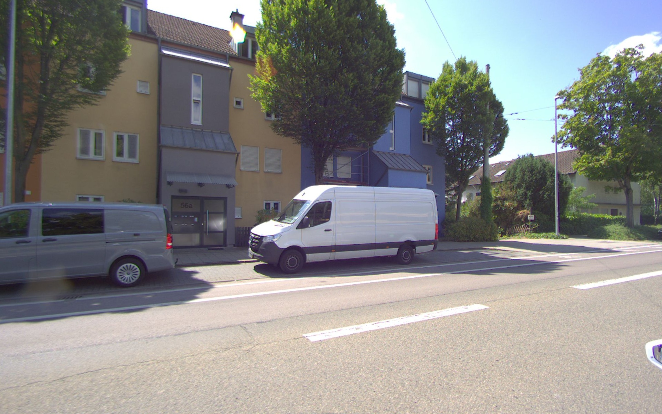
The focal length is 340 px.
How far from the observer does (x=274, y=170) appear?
18.2m

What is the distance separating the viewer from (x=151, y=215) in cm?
830

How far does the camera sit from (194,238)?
14687 mm

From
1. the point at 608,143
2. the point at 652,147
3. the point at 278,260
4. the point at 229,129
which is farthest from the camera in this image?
the point at 608,143

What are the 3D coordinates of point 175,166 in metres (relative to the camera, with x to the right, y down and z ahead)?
(-6.33, -1.66, 13.58)

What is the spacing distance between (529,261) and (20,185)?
56.3 ft

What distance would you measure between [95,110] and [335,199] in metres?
11.4

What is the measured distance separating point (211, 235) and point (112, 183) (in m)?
4.94

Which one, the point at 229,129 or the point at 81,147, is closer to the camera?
the point at 81,147

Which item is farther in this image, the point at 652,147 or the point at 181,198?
the point at 652,147

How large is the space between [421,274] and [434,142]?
57.1ft

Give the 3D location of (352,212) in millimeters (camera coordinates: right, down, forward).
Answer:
(613, 94, 10976)

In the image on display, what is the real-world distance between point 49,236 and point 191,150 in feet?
23.7

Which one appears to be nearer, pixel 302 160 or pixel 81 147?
pixel 81 147

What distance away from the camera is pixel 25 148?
1116cm

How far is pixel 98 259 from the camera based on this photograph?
7753 millimetres

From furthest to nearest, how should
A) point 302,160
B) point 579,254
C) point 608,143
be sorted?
point 608,143 → point 302,160 → point 579,254

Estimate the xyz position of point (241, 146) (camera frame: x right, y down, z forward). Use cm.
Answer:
(-475, -314, 1747)

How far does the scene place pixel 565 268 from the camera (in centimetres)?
943

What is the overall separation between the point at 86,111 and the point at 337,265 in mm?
12369

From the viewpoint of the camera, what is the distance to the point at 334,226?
10.7 meters

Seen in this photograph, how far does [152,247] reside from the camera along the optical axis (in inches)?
324

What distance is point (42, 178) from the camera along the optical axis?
13.6 metres
